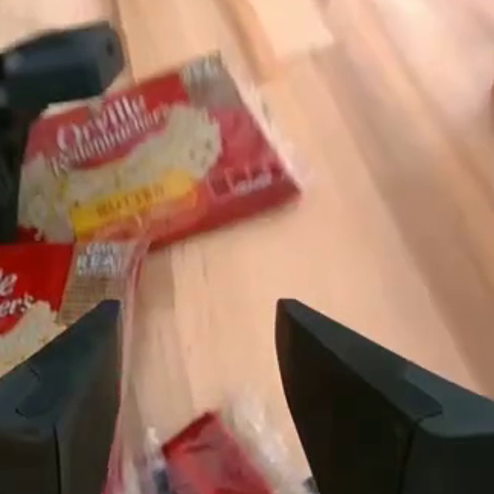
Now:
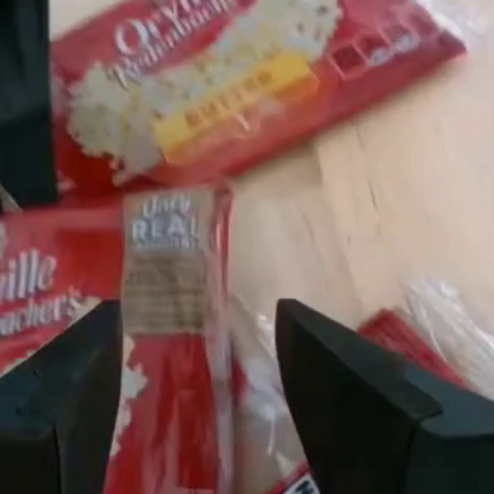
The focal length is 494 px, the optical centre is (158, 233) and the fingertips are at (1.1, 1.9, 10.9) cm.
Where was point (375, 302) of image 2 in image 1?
[203, 404]
